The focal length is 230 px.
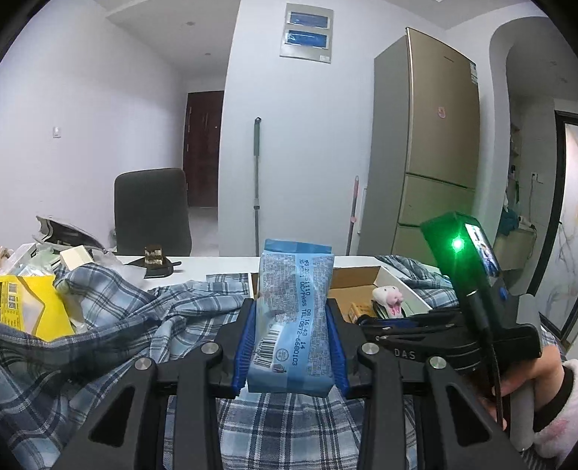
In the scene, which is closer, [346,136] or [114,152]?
[346,136]

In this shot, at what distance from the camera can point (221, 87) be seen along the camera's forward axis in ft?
10.89

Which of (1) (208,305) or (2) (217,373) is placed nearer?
(2) (217,373)

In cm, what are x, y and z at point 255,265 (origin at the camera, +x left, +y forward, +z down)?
(6.9, 46.8, 6.3)

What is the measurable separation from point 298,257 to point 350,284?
301mm

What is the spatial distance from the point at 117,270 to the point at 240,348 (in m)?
0.33

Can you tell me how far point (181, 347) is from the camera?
0.745 feet

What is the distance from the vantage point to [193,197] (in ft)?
12.82

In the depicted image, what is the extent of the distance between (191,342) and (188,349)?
0.02 metres

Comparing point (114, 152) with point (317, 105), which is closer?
point (317, 105)

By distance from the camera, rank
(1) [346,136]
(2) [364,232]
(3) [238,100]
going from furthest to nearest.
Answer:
(2) [364,232]
(1) [346,136]
(3) [238,100]

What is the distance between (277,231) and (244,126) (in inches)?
27.72

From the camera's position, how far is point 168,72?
94.69 inches

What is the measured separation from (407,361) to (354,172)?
1476mm

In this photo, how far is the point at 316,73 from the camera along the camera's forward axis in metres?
1.19

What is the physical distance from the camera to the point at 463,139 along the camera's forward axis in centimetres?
88.0

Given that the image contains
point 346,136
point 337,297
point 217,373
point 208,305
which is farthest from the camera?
point 346,136

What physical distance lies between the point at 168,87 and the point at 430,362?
3.87 meters

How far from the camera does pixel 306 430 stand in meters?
0.15

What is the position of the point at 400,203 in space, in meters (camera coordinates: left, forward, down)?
(-0.540, 1.012, -0.155)

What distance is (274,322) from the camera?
10.2 cm

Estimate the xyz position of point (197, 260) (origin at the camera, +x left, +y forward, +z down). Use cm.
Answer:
(19.9, 46.9, 5.5)

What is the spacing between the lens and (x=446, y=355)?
0.10 m
